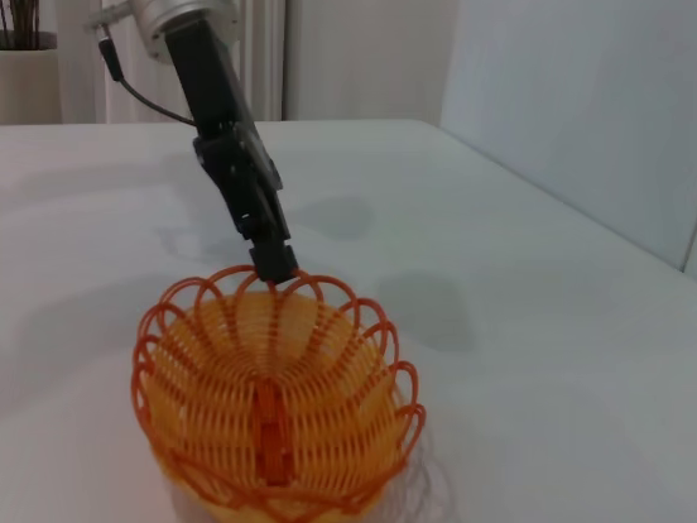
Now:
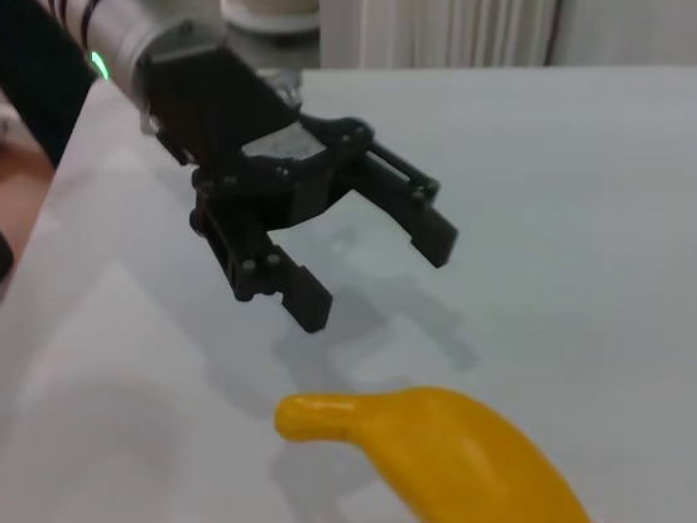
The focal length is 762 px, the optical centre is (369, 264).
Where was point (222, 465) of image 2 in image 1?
[22, 326]
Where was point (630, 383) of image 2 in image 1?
[342, 264]
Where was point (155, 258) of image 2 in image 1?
out of view
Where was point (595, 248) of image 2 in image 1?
[312, 206]
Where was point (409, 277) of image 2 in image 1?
[169, 226]
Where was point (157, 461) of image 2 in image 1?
out of view
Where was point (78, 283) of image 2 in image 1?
out of view
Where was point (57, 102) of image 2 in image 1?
out of view
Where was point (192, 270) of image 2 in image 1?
out of view
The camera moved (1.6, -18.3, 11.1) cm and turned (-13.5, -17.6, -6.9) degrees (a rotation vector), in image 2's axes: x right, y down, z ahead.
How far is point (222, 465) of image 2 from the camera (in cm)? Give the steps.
Match in image 1: (22, 326)
Lens distortion: small
Without the rotation = (22, 326) rotated by (13.5, 17.6, 6.9) degrees = (281, 121)
Parallax in y = 121 - 465 = -344 px
Pixels from centre = 121 - 264 = -143 px
Depth = (focal length · move down - pixels from centre · move ahead) / parallax = (762 · (-18.3) - (-143) · 11.1) / (-344) = (-13944.6 - (-1587.3)) / (-344) = -12357.3 / (-344) = 35.9 cm
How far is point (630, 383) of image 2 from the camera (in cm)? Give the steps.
Match in image 1: (342, 264)
Lens distortion: small
Without the rotation = (342, 264) rotated by (13.5, 17.6, 6.9) degrees = (596, 88)
Parallax in y = 88 - 383 = -295 px
Pixels from centre = 88 - 264 = -176 px
Depth = (focal length · move down - pixels from centre · move ahead) / parallax = (762 · (-18.3) - (-176) · 11.1) / (-295) = (-13944.6 - (-1953.6)) / (-295) = -11991 / (-295) = 40.6 cm
